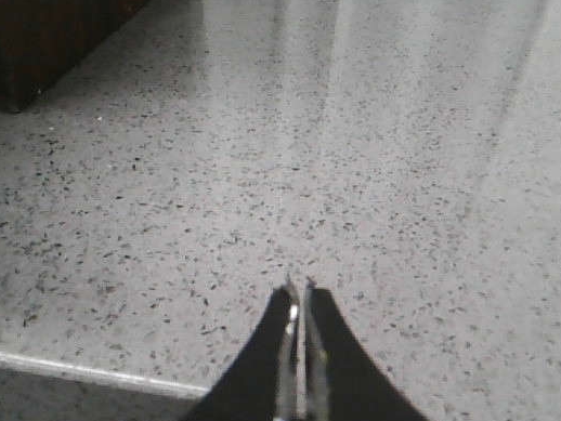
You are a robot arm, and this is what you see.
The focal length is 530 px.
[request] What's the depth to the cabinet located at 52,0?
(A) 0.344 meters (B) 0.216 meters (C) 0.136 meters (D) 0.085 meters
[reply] B
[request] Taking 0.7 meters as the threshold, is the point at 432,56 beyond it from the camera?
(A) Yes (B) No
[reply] B
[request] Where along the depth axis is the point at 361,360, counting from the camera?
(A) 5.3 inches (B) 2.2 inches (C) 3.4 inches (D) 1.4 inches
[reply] C
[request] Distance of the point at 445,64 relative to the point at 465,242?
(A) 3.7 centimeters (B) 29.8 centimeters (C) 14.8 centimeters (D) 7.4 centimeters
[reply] C
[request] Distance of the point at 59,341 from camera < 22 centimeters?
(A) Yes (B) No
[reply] A
